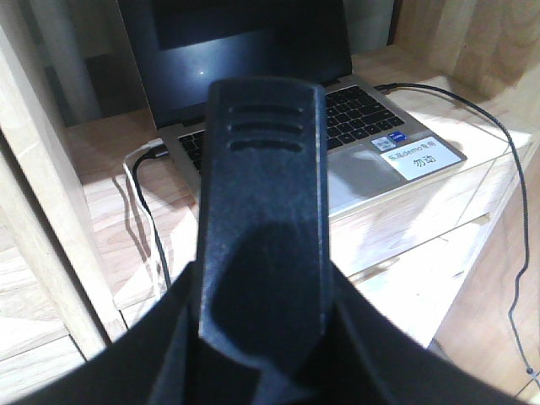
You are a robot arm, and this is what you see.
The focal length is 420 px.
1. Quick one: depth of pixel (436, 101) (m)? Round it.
0.60
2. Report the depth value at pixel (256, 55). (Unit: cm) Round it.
56
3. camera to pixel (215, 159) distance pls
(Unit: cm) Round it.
10
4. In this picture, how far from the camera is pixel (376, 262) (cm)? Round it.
57
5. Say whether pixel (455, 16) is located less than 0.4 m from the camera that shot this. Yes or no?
No.
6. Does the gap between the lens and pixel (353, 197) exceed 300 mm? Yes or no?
Yes.
